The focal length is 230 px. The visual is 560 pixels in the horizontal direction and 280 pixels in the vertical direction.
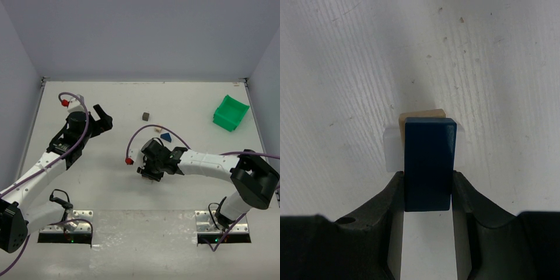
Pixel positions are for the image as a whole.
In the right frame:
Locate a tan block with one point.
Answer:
[428, 113]

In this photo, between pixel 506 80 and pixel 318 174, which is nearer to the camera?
pixel 506 80

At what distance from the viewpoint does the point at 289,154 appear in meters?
0.176

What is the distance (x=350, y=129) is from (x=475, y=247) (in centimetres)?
13.7

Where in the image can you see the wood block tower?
(405, 115)

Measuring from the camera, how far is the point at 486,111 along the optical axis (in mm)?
168

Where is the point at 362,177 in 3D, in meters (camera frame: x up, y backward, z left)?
(-0.030, -0.184, 0.045)

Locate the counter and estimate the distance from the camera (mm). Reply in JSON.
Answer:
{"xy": [521, 87], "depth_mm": 162}

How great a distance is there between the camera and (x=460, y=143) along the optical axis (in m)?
0.176

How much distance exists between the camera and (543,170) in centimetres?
18.7

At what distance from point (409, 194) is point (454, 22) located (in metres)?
0.113

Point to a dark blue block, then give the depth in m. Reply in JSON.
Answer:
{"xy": [428, 154], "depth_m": 0.132}

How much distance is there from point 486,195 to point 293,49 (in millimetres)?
180

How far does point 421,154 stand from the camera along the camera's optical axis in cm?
13.2

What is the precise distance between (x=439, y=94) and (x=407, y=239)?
5.23 inches

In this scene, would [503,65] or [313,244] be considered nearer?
[313,244]

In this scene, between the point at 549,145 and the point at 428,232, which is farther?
the point at 428,232

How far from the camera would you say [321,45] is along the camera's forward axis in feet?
0.499

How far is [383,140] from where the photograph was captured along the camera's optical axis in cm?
17.1

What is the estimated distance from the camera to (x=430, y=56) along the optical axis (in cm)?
15.5

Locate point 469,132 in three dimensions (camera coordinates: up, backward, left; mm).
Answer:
(6, -174, -38)
